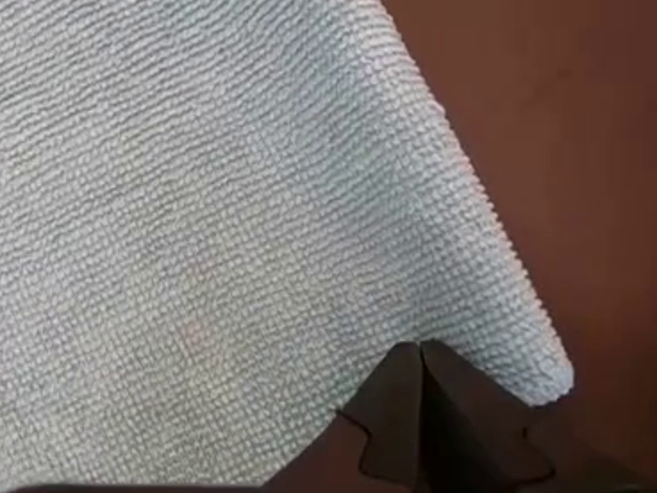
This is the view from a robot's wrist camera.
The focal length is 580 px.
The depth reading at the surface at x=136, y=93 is 123mm.
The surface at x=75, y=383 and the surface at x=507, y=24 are 116mm apart.
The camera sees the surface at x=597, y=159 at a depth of 113mm.
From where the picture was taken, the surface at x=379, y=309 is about 112mm away.
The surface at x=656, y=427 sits 108mm from the camera.
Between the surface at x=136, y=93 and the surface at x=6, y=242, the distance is 42mm.
